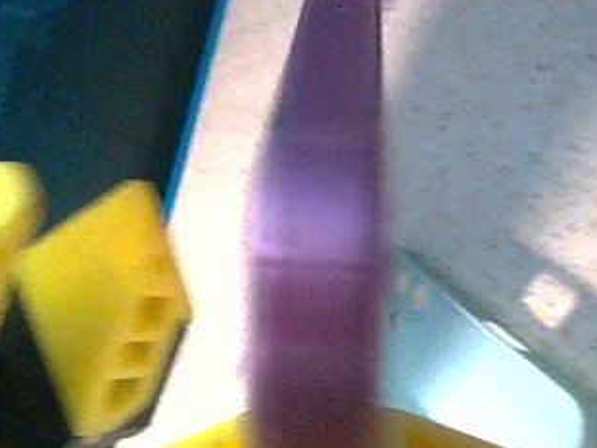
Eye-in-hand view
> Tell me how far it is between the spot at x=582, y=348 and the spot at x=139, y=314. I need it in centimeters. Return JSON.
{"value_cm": 15.3}
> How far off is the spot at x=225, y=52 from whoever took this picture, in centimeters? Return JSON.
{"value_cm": 69.0}
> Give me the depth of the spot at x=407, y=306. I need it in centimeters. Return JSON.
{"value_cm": 34.8}
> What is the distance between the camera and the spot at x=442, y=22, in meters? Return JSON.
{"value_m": 0.378}
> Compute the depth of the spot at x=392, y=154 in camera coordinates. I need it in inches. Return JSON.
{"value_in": 15.4}
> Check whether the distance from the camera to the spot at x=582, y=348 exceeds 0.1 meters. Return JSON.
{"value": true}
